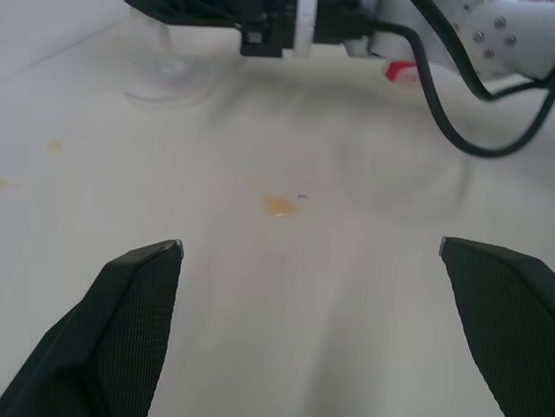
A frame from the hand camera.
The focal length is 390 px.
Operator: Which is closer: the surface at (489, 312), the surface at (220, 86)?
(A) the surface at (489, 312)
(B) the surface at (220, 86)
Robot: A
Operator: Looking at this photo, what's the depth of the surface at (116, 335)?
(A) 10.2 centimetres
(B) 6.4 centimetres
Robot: B
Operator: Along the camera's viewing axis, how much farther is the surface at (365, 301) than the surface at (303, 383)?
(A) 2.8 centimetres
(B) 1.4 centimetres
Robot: A
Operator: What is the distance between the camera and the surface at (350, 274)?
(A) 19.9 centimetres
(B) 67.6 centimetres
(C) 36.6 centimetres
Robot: A
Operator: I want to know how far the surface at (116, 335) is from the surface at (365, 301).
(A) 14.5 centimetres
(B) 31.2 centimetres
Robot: A
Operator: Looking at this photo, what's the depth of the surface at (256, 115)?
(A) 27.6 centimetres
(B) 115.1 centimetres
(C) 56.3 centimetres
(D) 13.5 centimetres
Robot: A
